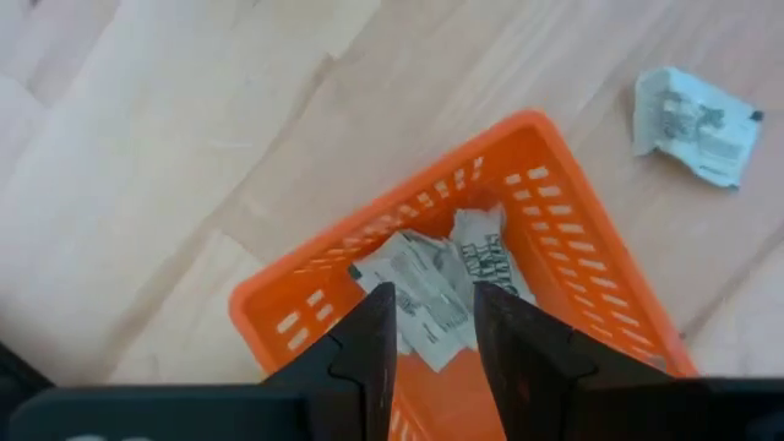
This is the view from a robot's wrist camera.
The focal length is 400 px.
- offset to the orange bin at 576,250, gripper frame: 2.1in to the right, 0.0in up, 1.2in forward.
